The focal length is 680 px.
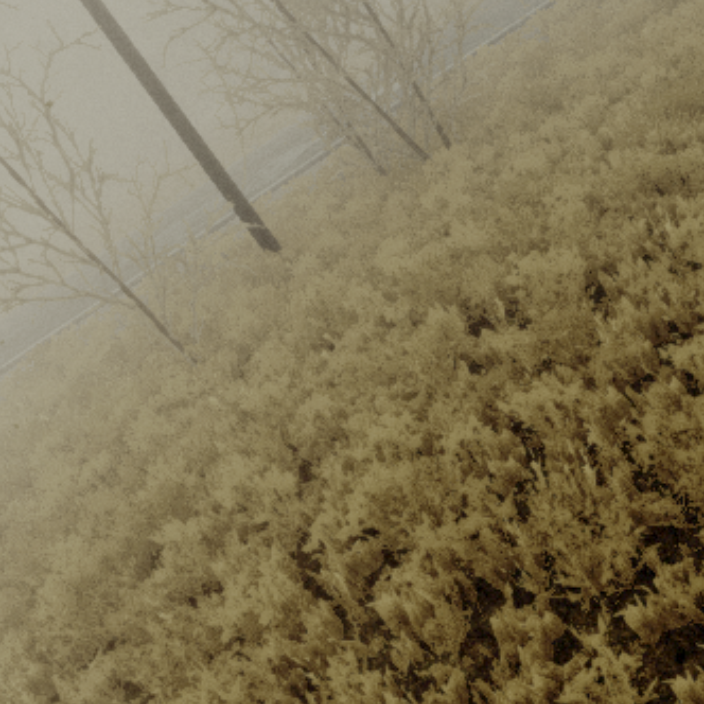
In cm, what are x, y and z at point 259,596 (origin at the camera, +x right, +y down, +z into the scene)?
(-66, 175, 545)

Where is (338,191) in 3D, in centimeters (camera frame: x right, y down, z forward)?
(-25, -320, 1303)

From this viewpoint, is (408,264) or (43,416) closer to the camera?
(408,264)

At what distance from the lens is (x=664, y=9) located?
10882 millimetres

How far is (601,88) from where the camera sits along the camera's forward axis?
30.7 ft

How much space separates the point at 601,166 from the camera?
302 inches

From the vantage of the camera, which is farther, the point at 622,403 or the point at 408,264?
the point at 408,264

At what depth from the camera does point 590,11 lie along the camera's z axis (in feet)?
41.9

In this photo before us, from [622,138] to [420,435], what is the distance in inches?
186

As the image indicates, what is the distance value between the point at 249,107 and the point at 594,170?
101ft

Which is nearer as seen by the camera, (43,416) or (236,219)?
(43,416)

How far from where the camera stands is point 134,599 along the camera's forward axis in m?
6.56

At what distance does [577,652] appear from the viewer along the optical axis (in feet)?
13.6

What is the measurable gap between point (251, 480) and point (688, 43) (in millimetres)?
7778

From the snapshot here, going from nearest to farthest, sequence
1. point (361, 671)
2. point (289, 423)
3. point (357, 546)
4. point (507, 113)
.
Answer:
point (361, 671), point (357, 546), point (289, 423), point (507, 113)

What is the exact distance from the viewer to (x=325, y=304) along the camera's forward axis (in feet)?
28.0

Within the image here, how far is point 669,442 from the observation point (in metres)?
3.99

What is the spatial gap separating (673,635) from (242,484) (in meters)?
4.43

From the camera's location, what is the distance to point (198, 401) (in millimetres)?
9059

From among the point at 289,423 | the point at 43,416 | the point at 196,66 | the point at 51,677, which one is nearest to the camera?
the point at 51,677

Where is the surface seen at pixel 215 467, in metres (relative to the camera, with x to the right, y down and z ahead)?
(-1.42, 1.14, 7.57)

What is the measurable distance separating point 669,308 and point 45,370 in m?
12.0

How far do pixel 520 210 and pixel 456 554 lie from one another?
4.19 metres
